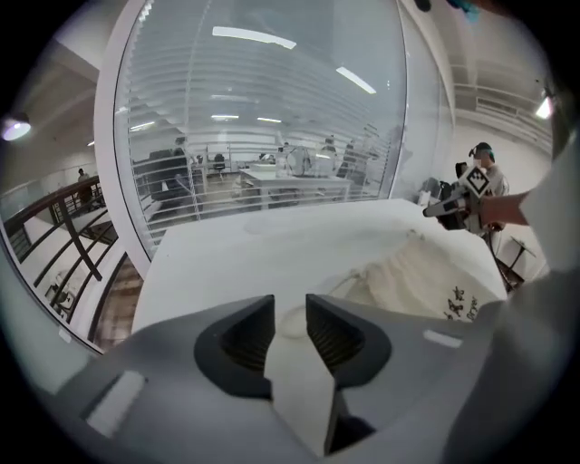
* **3D dist pixel (404, 147) to pixel (275, 226):** 36.9 inches
* **depth of pixel (275, 226):** 11.7 inches
* **front-most of pixel (165, 237), pixel (173, 215):** Pixel (165, 237)
